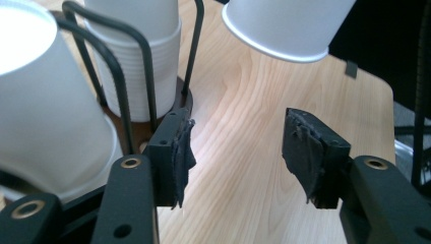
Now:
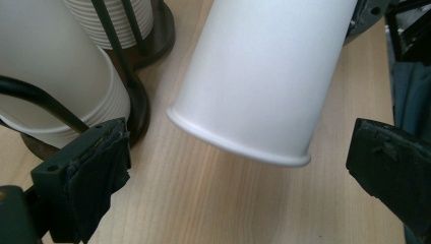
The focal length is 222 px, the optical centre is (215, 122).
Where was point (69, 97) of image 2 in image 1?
[58, 174]
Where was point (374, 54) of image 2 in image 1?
hidden
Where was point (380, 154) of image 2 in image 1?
on the gripper
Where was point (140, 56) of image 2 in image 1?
[150, 132]
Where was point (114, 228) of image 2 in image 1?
out of view
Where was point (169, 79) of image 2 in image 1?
hidden
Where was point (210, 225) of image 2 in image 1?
out of view
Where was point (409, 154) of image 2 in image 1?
on the gripper
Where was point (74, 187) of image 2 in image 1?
on the gripper
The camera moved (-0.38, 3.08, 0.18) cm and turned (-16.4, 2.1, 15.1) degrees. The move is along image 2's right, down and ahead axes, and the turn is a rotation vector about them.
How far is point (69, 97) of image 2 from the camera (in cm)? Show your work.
Same point in image 1: (58, 174)
Lens distortion: small
With the camera's turn undone = (58, 174) rotated by (16.4, -2.1, -15.1) degrees = (64, 150)
Disparity in y = 150 − 97 = 53 px
Pixels from centre = 150 − 122 = 28 px
Depth = (focal length × move down − pixels from centre × move ahead) / disparity = (222 × 3.08 − 28 × 0.18) / 53 = (683.76 − 5.04) / 53 = 678.72 / 53 = 12.8 cm
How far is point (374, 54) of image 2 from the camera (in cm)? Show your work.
Same point in image 1: hidden, so can't triangulate
Depth ≈ 27.3 cm
